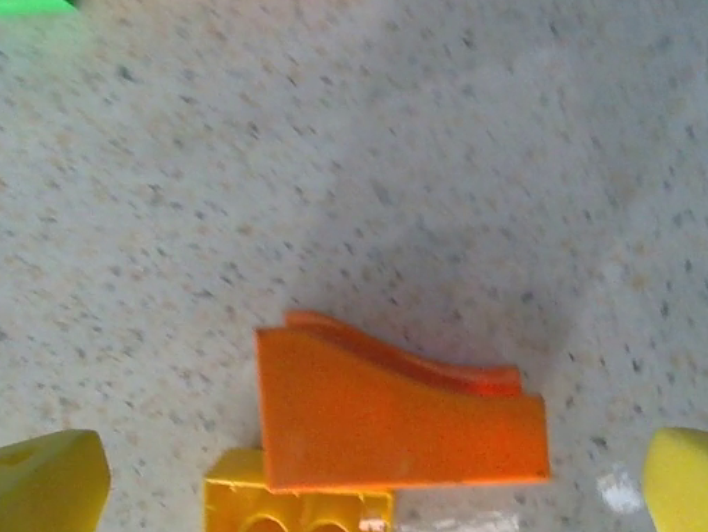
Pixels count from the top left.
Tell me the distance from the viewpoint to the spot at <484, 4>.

146 millimetres.

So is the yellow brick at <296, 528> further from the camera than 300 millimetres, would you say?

No.

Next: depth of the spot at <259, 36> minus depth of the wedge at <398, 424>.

31 millimetres.

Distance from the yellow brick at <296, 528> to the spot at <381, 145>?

102 millimetres.

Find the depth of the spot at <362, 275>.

153 millimetres.

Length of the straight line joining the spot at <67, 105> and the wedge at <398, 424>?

131 millimetres.

